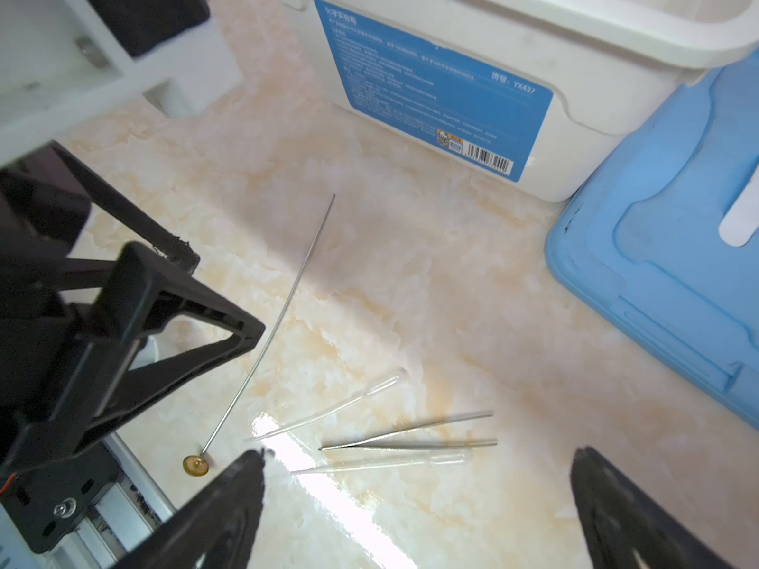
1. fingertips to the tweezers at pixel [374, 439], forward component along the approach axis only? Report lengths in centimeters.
11.6
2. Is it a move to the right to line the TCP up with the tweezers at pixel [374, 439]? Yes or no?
no
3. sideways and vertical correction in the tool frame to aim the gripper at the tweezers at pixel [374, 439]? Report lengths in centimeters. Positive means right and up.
(-3.2, -13.2)
